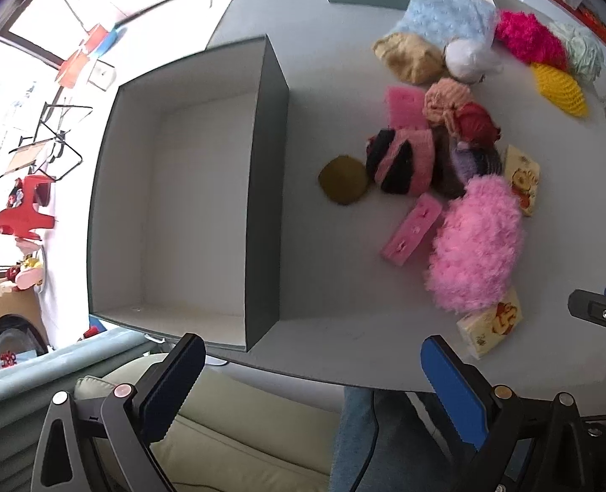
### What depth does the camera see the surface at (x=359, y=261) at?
0.263 metres

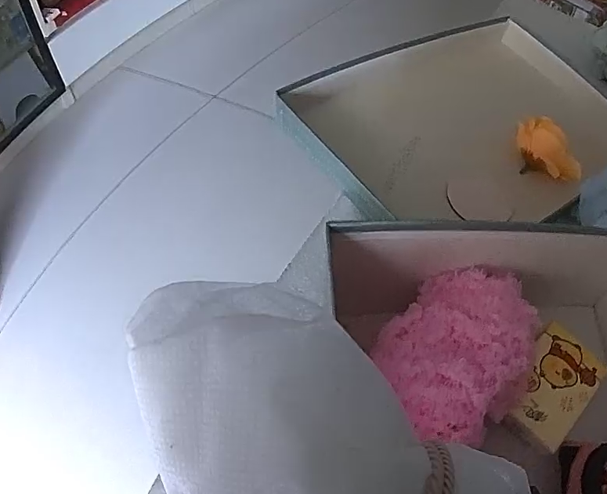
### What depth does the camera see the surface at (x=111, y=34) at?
1.325 metres

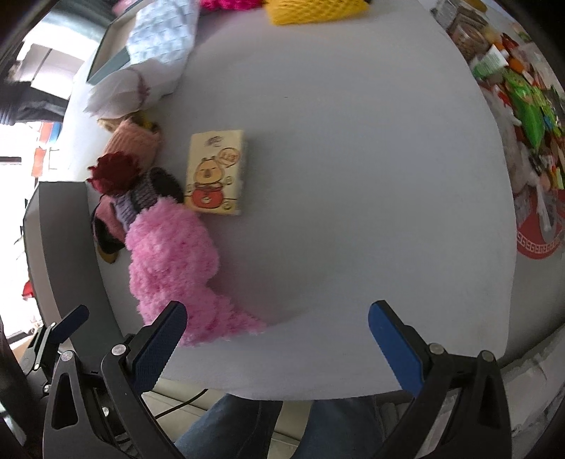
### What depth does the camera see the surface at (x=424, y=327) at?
0.183 metres

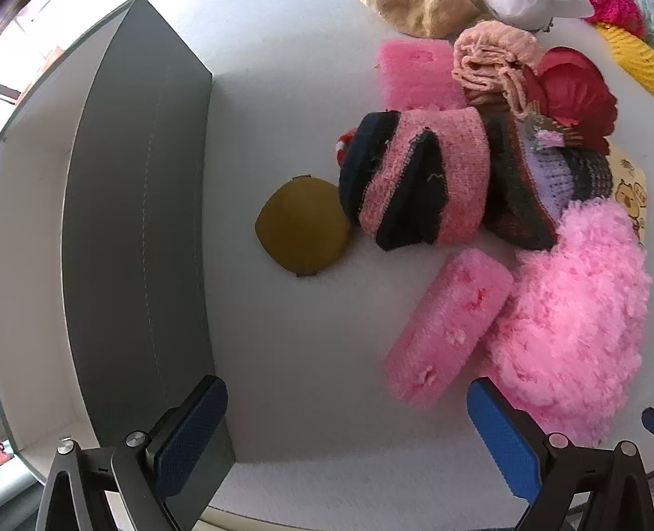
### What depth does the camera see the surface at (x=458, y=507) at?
0.164 metres

